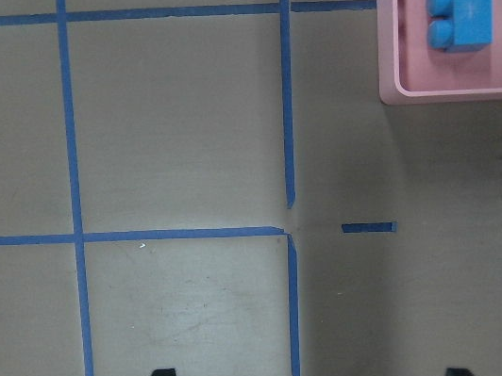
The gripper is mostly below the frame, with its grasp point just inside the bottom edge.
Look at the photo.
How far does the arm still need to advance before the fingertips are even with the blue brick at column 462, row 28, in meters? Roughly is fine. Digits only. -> 0.30
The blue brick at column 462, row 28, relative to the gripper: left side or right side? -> right
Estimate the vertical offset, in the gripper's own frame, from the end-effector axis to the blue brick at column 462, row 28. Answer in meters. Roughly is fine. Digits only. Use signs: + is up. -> 0.21
